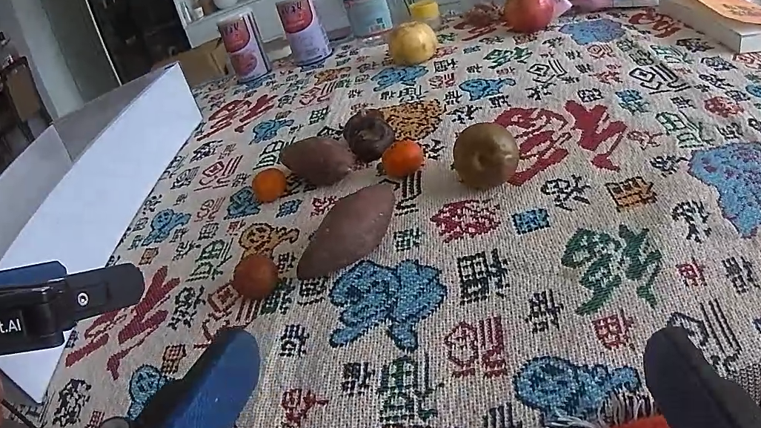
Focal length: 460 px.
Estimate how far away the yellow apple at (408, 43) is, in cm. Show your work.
True size ≈ 6.3 cm
Edges: (388, 43), (437, 43)
Apparent size = 437 - 388 = 49 px
Depth = focal length * true size / apparent size = 460 * 6.3 / 49 = 59.1 cm
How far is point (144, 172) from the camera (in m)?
0.452
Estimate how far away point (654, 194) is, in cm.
29.1
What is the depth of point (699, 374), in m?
0.081
